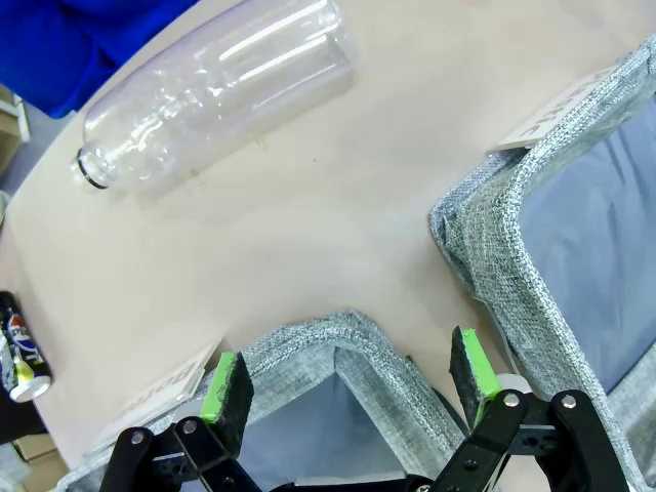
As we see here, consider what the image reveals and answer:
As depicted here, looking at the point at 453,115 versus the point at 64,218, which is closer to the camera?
the point at 453,115

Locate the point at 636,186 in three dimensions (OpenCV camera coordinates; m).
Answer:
(0.240, -0.052, 0.215)

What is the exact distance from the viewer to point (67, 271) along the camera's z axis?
298 mm

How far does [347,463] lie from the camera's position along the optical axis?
0.778 ft

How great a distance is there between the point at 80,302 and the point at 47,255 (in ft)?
0.24

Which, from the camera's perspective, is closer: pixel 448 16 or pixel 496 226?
pixel 496 226

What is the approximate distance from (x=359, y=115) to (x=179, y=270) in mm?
181

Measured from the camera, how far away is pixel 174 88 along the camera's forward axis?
8.55 inches

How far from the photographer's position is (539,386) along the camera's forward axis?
173mm

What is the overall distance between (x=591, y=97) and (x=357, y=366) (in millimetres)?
205

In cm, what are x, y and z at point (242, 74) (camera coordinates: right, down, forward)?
(-5.9, -12.0, 22.6)

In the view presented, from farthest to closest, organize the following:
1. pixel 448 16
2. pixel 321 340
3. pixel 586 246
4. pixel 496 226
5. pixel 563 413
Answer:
pixel 448 16
pixel 586 246
pixel 321 340
pixel 496 226
pixel 563 413

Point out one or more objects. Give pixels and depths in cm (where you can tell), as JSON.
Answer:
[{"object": "dark can", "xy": [18, 354], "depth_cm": 26.5}, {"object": "clear plastic bottle", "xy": [216, 92]}, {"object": "Bottle basket", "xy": [328, 332], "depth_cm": 17.9}]

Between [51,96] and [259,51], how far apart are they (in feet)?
0.92

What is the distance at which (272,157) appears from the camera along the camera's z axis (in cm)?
27.0

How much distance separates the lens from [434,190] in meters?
0.25

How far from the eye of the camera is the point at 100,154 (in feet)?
0.75

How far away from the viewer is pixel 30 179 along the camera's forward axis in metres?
0.32
